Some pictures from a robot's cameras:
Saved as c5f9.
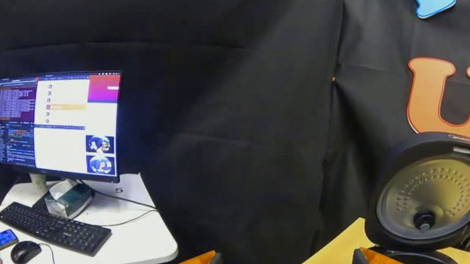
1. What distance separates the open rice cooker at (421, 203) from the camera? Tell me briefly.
The open rice cooker at (421, 203) sits 0.30 m from the camera.
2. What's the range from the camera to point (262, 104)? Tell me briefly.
The distance between the lens and point (262, 104) is 0.83 m.
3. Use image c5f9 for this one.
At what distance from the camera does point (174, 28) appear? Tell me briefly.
From where the picture was taken, point (174, 28) is about 0.73 m away.
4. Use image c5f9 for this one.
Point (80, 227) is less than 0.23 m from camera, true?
Nope.
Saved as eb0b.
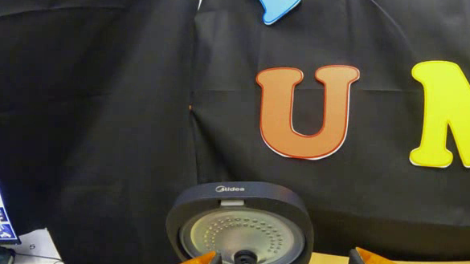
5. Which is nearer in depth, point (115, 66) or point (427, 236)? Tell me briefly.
Comparing point (115, 66) and point (427, 236), the smaller distance from the camera belongs to point (427, 236).
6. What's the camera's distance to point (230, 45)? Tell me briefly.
From where the picture was taken, point (230, 45) is about 0.87 m away.
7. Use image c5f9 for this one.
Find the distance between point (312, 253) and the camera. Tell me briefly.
The range from the camera to point (312, 253) is 0.93 m.
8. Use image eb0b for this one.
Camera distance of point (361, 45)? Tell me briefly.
Seen from the camera, point (361, 45) lies at a depth of 0.56 m.
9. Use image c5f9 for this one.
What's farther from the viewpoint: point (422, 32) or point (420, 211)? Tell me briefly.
Checking point (422, 32) against point (420, 211), the farther from the camera turns out to be point (422, 32).
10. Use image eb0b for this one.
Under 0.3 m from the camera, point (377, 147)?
Nope.
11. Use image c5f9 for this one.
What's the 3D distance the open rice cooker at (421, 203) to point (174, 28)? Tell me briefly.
Measured in 3D, the distance from the open rice cooker at (421, 203) to point (174, 28) is 0.82 m.
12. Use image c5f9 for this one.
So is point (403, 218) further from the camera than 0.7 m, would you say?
Nope.
